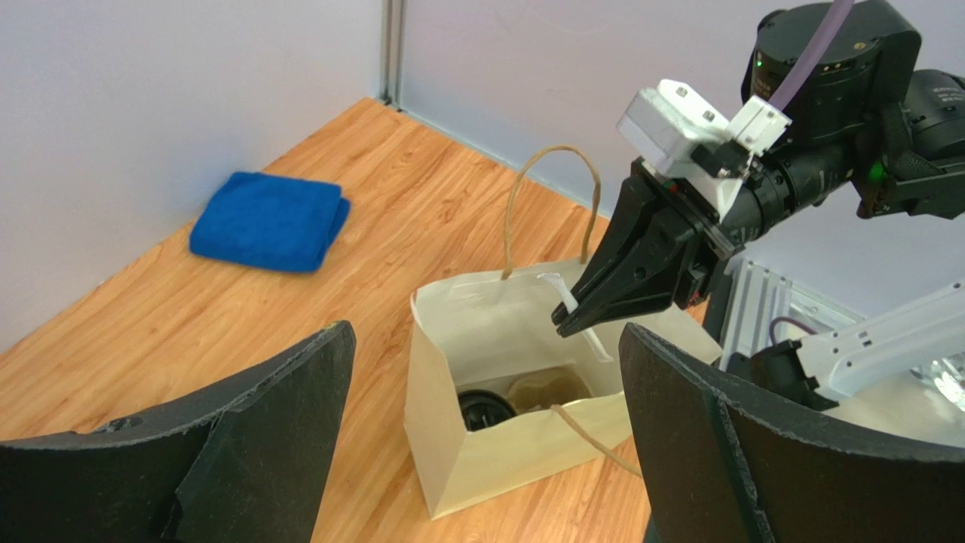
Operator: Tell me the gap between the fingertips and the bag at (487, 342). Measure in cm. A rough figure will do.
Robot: Roughly 33 centimeters.
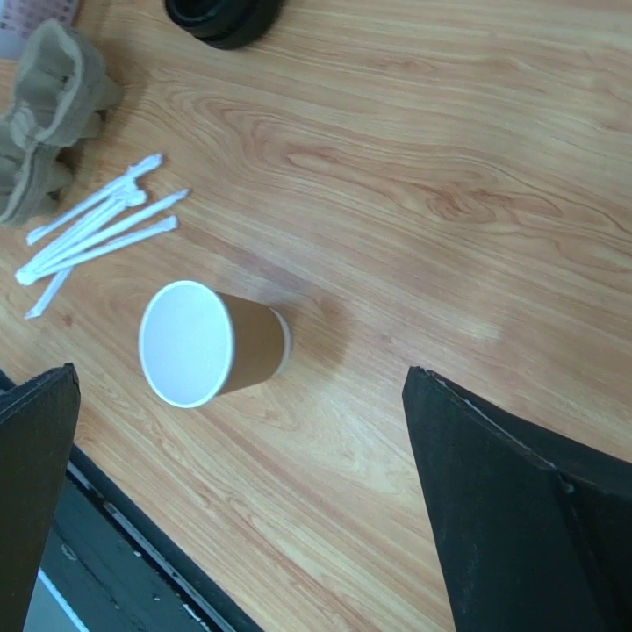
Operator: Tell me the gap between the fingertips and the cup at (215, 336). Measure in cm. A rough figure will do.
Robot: Roughly 23 centimeters.
